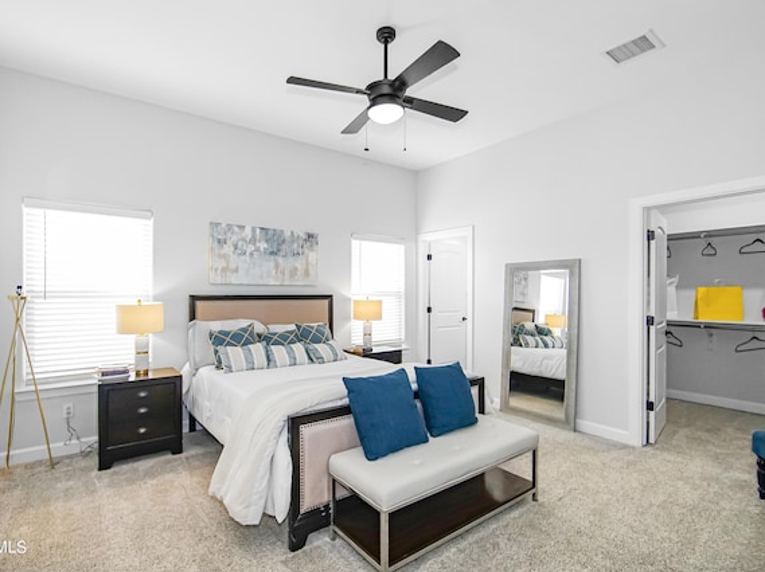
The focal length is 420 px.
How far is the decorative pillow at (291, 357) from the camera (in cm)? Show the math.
Endpoints: (267, 358), (307, 355)
Actual size: about 37.1 cm
Apparent size = sqrt((307 - 267)^2 + (358 - 355)^2) = 40 px
Depth = focal length * actual size / apparent size = 420 * 37.1 / 40 = 389.6 cm
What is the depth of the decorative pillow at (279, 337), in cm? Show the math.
Endpoints: (260, 340), (298, 335)
Actual size: about 38.9 cm
Apparent size = sqrt((298 - 260)^2 + (340 - 335)^2) = 38 px
Depth = focal length * actual size / apparent size = 420 * 38.9 / 38 = 429.9 cm
